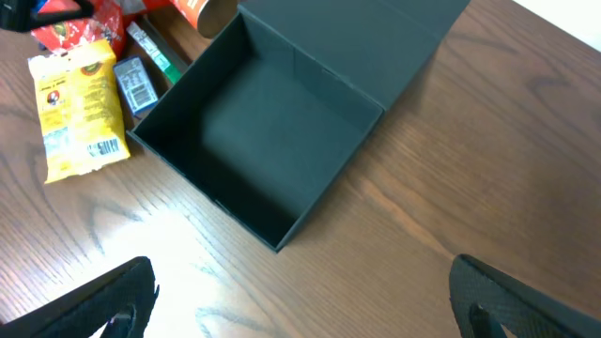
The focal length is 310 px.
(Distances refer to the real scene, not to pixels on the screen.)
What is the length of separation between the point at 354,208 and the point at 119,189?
29.5cm

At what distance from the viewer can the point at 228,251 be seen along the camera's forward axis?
1.199 feet

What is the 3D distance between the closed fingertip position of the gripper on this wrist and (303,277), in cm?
27.9

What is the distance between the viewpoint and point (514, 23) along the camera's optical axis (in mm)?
412

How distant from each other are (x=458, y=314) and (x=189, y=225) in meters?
0.34

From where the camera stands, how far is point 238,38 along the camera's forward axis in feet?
1.18

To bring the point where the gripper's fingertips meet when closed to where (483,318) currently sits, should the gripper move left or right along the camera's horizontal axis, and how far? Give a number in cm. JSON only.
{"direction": "right", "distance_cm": 4.6}

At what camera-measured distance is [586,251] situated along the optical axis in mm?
355

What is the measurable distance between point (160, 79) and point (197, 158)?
0.12 m

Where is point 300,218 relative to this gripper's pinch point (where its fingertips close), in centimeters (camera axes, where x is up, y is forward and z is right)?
(-1.4, 19.7, 0.4)

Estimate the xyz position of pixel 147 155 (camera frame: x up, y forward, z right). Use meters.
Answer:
(0.016, 0.390, -0.192)

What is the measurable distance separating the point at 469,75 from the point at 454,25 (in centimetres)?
7.5

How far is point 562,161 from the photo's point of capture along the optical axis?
1.230 feet

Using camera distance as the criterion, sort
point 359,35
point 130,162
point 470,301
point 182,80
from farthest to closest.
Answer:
point 130,162 → point 359,35 → point 182,80 → point 470,301

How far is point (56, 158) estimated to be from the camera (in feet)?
1.22

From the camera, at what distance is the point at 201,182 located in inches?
14.91

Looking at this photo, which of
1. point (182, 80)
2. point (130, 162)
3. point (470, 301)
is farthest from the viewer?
point (130, 162)

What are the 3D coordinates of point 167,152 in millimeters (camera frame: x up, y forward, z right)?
(19, 376, -161)

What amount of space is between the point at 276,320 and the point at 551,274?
32.4cm

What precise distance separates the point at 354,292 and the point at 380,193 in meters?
0.12

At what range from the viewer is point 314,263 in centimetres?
36.0

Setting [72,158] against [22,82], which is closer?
[72,158]

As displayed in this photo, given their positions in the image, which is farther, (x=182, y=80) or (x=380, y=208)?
(x=380, y=208)

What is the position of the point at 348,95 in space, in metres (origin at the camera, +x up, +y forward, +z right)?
(0.077, 0.327, 0.055)

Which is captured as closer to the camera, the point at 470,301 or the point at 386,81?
the point at 470,301

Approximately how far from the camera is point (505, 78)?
1.302 ft

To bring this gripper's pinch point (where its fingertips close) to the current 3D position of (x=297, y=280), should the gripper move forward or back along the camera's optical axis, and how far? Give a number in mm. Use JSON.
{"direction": "forward", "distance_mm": 262}
